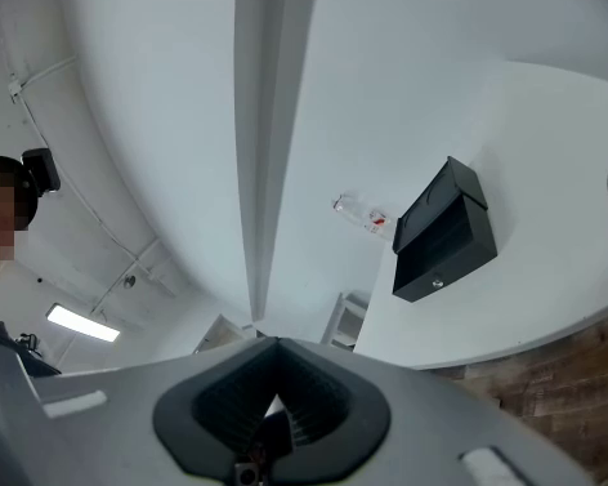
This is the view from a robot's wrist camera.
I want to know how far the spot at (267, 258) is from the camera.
1463 mm
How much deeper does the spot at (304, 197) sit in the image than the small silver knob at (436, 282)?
563 mm
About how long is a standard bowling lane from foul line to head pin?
About 18 metres (60 feet)
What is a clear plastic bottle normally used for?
It is used to hold drinks such as water.
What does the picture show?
A tilted wide-angle view from a gripper shows a black box with an open compartment and a clear plastic bottle by a white surface, with a person partly visible at the left edge.
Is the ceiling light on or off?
On
